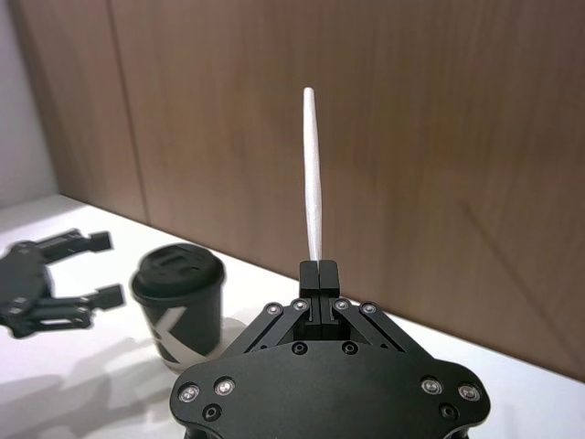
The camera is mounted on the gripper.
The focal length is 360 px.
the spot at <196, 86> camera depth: 0.495m
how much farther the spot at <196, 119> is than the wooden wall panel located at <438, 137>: 0.179m
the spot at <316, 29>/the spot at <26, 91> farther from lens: The spot at <26, 91>
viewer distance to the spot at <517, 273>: 0.334m
